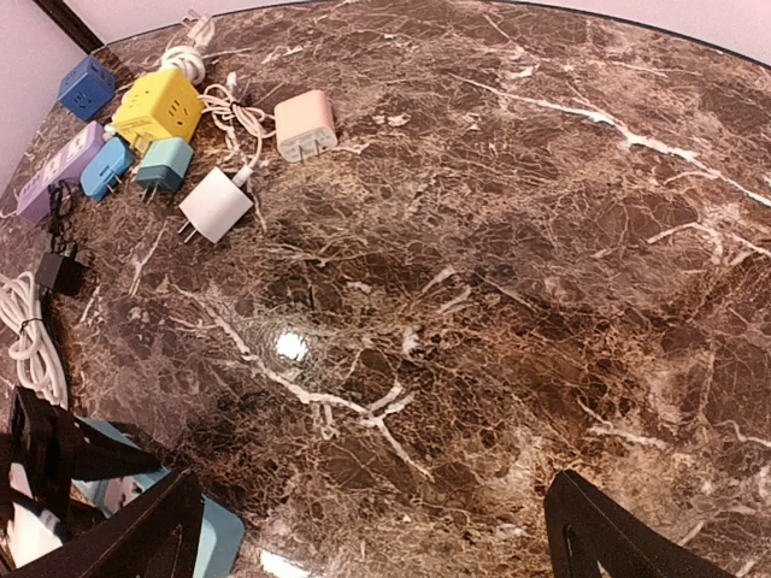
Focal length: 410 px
Prompt: If paint floods the photo upward from the bottom, does the yellow cube adapter seen at [162, 107] stay clear of it longer than the white charger seen at [215, 205]?
Response: yes

Prompt: Cropping away the lower part of the picture bit by bit, which of the white charger seen at [215, 205] or the yellow cube adapter seen at [162, 107] is the last to remain?
Response: the yellow cube adapter

